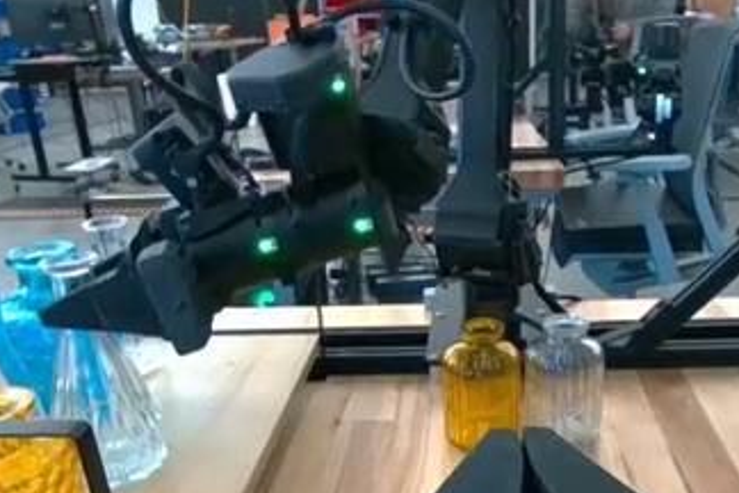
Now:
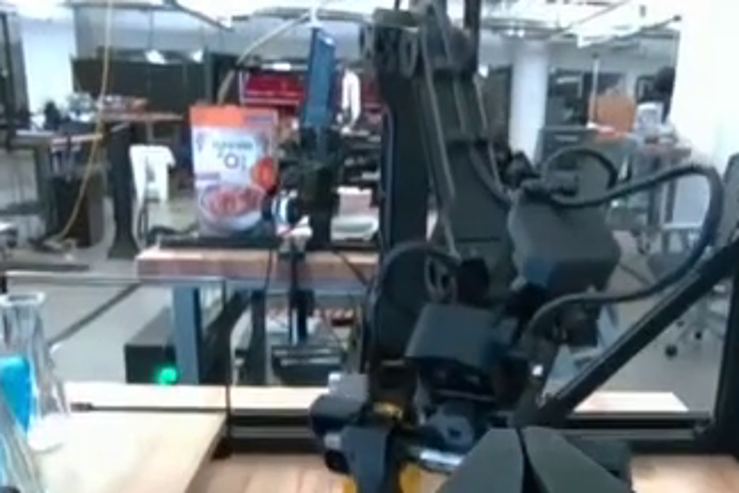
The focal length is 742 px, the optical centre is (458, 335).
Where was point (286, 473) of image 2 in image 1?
[384, 393]
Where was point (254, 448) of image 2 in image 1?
[350, 368]
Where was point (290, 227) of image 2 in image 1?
hidden
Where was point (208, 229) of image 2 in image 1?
hidden
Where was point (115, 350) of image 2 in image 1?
hidden
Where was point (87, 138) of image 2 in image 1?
[176, 68]
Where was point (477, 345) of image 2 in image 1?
moved
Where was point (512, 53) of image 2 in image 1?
out of view
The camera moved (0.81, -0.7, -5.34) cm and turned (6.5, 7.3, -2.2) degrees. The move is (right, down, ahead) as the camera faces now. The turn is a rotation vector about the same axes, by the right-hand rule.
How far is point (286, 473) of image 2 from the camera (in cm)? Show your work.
Match in image 1: (384, 393)
Lens distortion: small
Without the rotation = (384, 393) rotated by (-6.5, -7.3, 2.2) degrees = (281, 476)
Shift in x = 281 - 286 = -5 px, too small to triangulate
Depth ≈ 70.5 cm
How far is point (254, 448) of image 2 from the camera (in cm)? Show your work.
Match in image 1: (350, 368)
Lens distortion: small
Without the rotation = (350, 368) rotated by (-6.5, -7.3, 2.2) degrees = (246, 449)
Shift in x = 246 - 254 = -8 px, too small to triangulate
Depth ≈ 74.7 cm
